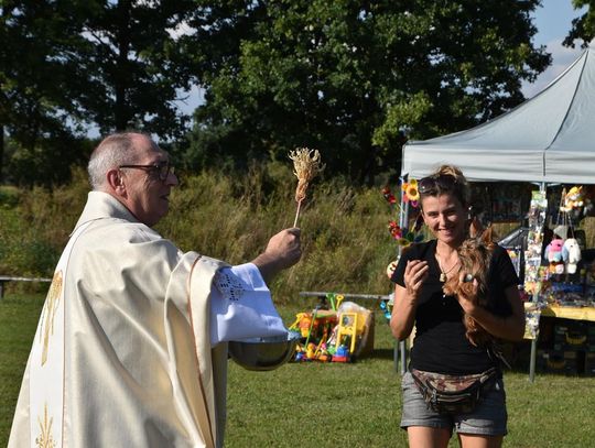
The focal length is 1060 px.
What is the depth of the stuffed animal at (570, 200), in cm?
1053.1
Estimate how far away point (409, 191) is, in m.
9.99
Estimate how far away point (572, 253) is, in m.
10.56
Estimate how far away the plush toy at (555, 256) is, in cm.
1063.3
